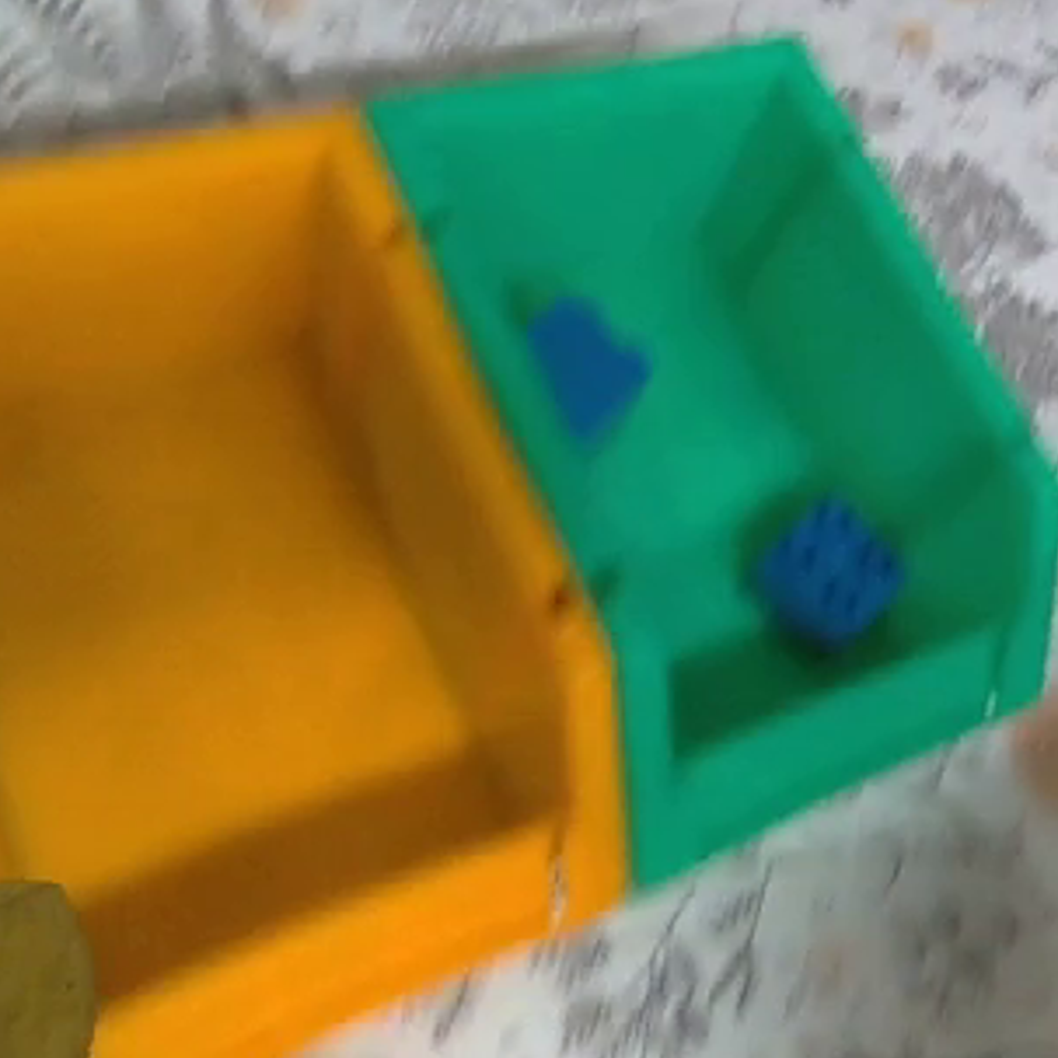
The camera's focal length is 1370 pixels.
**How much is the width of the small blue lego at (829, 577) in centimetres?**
3.6 centimeters

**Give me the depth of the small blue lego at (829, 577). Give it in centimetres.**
35.4 centimeters

